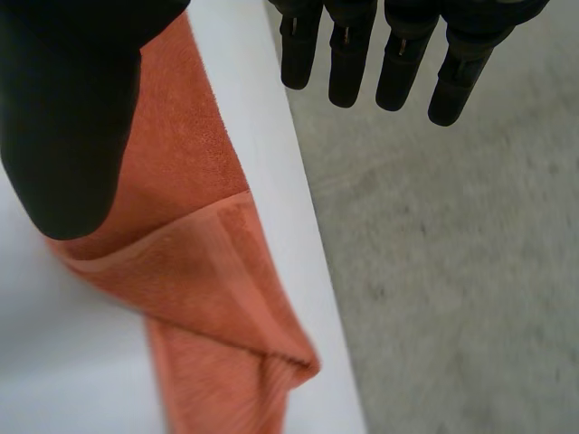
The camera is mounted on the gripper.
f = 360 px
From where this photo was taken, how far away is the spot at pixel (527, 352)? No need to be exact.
Around 45 cm.

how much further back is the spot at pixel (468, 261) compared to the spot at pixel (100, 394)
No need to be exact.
Around 30 cm.

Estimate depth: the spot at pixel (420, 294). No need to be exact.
Around 53 cm.

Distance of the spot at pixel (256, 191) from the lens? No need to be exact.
Around 48 cm.

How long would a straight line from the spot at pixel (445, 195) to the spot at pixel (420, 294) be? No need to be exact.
Around 15 cm.

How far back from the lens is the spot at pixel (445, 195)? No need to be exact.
Around 54 cm.

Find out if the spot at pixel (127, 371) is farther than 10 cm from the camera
Yes.

